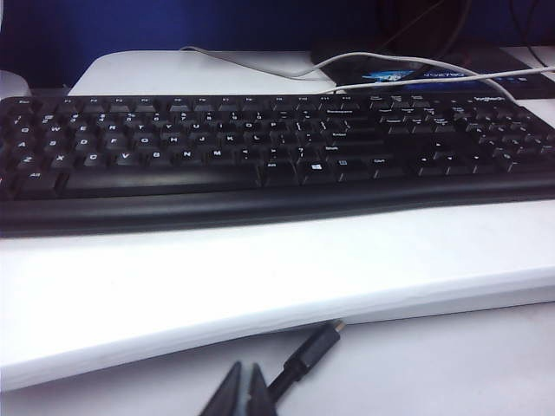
1. Which is nearer in depth, the surface at (42,289) or the surface at (530,36)?
A: the surface at (530,36)
B: the surface at (42,289)
B
2. Is the surface at (86,41) out past 0.3 m from the camera?
A: Yes
B: No
A
3. What's the camera depth reading for the surface at (29,259)?
A: 0.213 m
B: 0.138 m
A
4. For this image, is the camera closer to the surface at (196,219) or not, when compared with the surface at (148,43)?
A: No
B: Yes
B
5. how far away is the surface at (196,219) from the surface at (148,43)
A: 0.141 m
B: 0.237 m
C: 0.399 m
C
6. What's the camera's distance to the surface at (465,382)?
A: 0.209 m
B: 0.333 m
A
7. Distance, the surface at (465,382) to the surface at (530,36)?
A: 0.987 m
B: 0.591 m
B
